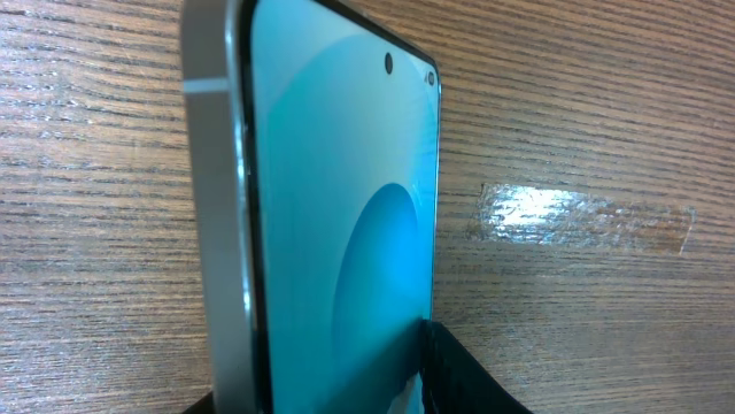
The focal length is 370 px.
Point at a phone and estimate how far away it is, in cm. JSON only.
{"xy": [312, 90], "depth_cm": 6.0}
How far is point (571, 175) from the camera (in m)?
0.115
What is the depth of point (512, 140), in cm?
10.7
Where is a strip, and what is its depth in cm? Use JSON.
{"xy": [526, 214], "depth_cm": 11.3}
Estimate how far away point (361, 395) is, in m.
0.077
